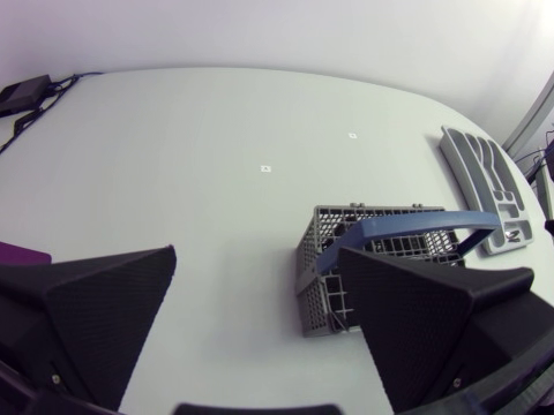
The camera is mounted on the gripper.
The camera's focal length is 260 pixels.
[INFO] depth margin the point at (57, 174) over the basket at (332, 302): 0.14 meters.
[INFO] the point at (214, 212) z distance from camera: 0.42 meters.
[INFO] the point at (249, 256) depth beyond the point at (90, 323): 0.34 meters.
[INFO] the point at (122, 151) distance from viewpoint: 0.45 meters.
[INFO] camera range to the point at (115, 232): 0.37 meters.
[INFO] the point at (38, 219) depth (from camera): 0.34 meters.
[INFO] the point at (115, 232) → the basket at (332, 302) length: 0.34 meters.
